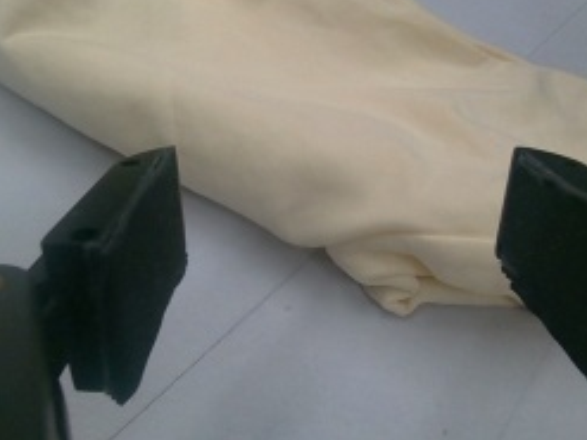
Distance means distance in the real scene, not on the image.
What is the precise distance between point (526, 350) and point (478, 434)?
0.041 m

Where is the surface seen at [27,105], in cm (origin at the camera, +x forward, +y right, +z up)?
(22.1, -11.2, 4.8)

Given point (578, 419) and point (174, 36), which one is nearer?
point (578, 419)

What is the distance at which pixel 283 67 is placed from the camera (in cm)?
23.3

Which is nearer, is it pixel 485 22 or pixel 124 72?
pixel 124 72

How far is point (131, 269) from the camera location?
3.30 inches

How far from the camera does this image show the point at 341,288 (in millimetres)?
197

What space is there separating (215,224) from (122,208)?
119mm

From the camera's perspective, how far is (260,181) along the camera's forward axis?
18.6cm

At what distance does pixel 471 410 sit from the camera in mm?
178

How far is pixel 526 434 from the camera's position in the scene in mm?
176

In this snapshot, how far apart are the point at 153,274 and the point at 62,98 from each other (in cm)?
13.1

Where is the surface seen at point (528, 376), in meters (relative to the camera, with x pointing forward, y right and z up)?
(0.189, 0.088, -0.059)

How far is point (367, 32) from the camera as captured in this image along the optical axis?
0.253 m

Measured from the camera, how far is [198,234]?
19.9 centimetres

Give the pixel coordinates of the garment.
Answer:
(305, 103)

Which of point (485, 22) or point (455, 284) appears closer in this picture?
point (455, 284)

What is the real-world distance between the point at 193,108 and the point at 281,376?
0.325ft
